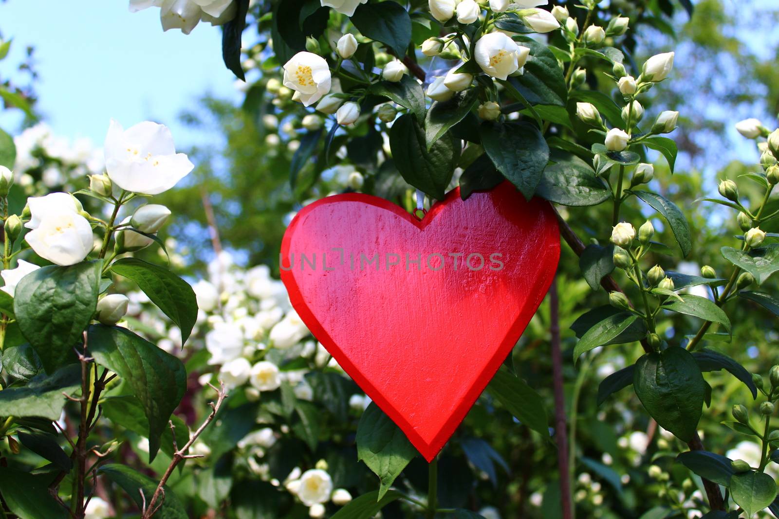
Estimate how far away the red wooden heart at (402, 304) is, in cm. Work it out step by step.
Endpoints: (279, 261), (559, 261)
True size ≈ 14.8 cm
Apparent size = 559 − 279 = 280 px
Focal length ≈ 1100 px
Distance from the camera = focal length × true size / apparent size = 1100 × 14.8 / 280 = 58.1 cm
